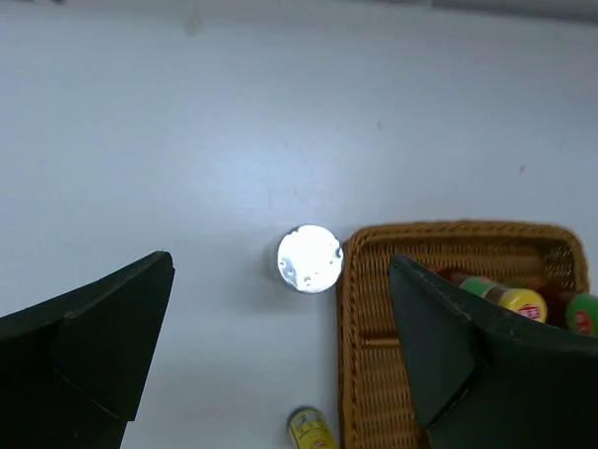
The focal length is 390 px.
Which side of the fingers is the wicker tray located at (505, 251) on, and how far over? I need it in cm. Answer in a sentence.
The left-right offset of the wicker tray located at (505, 251) with respect to the end effector is 27.8 centimetres right.
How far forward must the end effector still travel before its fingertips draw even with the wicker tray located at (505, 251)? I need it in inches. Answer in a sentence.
Projected onto the approach axis, the distance from the fingertips to the wicker tray located at (505, 251) comes to 8.0 inches.
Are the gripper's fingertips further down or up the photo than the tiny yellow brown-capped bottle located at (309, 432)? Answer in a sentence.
In the photo, the gripper's fingertips appear further up.
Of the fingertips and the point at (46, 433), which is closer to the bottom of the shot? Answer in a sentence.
The point at (46, 433) is closer to the bottom edge than the fingertips.
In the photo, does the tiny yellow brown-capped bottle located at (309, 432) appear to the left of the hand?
No
